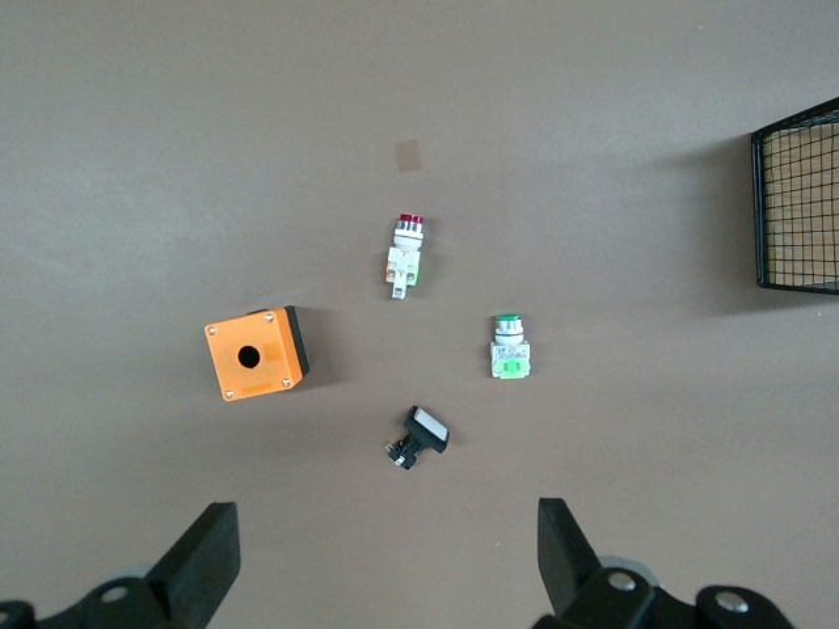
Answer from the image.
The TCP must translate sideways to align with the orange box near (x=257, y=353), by 15.4 cm to the left.
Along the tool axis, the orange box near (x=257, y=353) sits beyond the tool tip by 33.7 cm.
